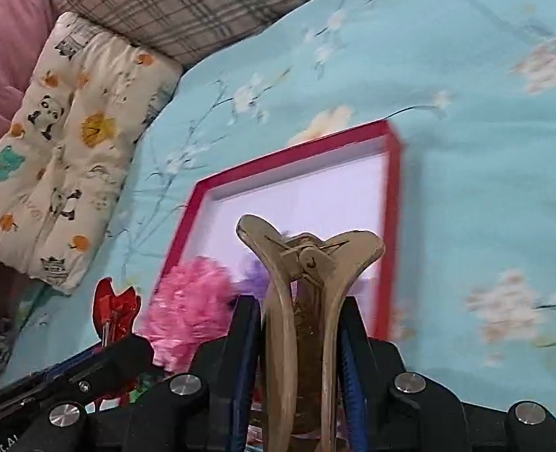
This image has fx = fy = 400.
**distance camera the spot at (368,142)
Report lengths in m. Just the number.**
0.301

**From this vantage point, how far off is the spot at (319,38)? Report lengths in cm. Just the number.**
39.8

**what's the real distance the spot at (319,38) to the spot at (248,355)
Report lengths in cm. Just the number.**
38.4

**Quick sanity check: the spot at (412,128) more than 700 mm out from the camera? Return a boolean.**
False

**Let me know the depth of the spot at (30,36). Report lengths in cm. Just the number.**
56.4

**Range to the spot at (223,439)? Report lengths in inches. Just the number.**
2.7

